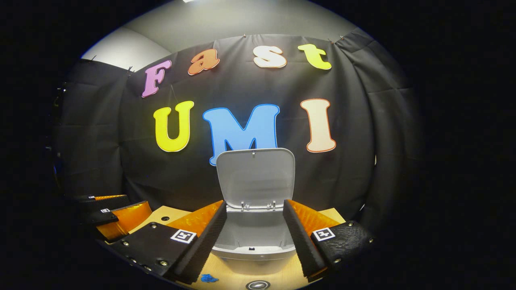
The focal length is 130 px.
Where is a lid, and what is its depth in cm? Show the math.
Pixel: (255, 170)
Edge pixels: (219, 180), (294, 177)
Apparent size = √((294 − 219)² + (180 − 177)²) = 75 px
Real size ≈ 19.7 cm
Distance from the camera = focal length × real size ÷ apparent size = 130 × 19.7 ÷ 75 = 34.1 cm
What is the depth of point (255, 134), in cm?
57.5
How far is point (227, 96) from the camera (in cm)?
56.8
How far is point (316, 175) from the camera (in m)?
0.60
